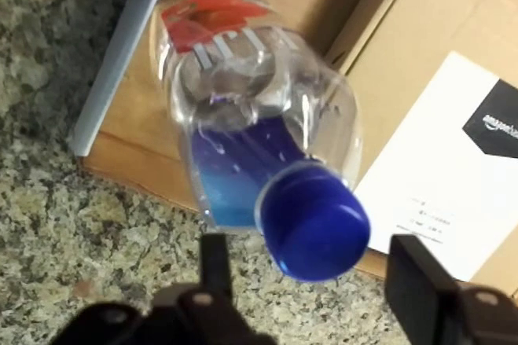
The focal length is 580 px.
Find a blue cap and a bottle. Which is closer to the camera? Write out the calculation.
Blue cap: pixel (310, 219), depth: about 15.9 cm
Bottle: pixel (262, 104), depth: about 20.6 cm
Compare the depths: 15.9 < 20.6
Closer to the camera: blue cap
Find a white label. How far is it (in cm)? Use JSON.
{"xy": [482, 147], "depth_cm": 34.3}
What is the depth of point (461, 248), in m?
0.385
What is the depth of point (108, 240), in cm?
36.9
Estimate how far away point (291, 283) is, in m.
0.415
